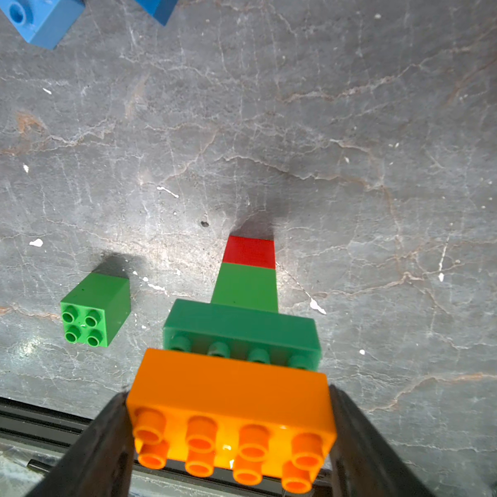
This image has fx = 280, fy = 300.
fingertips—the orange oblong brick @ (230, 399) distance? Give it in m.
Around 0.012 metres to the orange oblong brick @ (230, 399).
